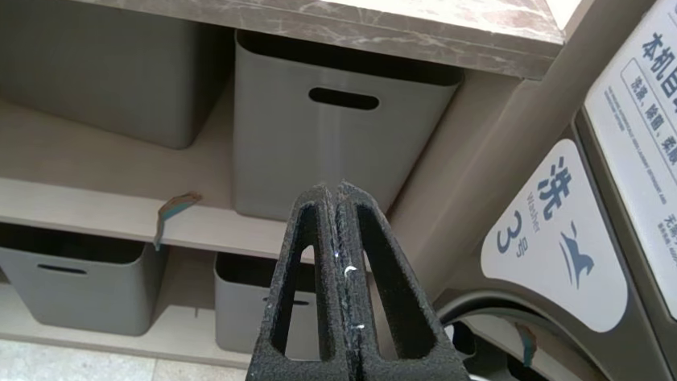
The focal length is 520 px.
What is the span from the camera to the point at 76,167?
775mm

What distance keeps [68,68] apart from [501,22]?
1.951ft

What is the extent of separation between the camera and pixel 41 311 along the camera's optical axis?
0.942 m

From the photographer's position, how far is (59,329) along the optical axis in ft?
3.293

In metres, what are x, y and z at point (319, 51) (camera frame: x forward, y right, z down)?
(0.596, -0.022, -0.155)

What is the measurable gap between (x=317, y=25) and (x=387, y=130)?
0.762 feet

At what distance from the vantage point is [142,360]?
1.046m

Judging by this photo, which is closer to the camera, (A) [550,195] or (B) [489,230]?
(A) [550,195]

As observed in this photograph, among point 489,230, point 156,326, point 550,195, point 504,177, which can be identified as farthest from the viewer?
point 156,326

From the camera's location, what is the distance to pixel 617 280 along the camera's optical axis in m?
0.316

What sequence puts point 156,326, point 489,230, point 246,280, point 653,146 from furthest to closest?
point 156,326 → point 246,280 → point 489,230 → point 653,146

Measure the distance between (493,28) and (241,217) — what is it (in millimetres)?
475

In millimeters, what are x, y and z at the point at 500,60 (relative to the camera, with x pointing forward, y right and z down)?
(452, 132, -107)

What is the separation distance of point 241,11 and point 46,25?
0.416 m

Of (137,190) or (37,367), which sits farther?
(37,367)

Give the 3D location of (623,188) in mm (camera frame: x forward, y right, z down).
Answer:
(326, 168, -1)

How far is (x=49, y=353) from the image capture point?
1004mm

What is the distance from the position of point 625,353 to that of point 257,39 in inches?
18.15

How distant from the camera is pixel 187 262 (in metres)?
1.177

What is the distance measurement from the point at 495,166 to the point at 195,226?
0.436 meters

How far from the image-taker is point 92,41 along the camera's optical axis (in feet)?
2.247

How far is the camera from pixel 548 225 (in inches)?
15.63

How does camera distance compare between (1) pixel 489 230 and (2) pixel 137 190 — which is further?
(2) pixel 137 190
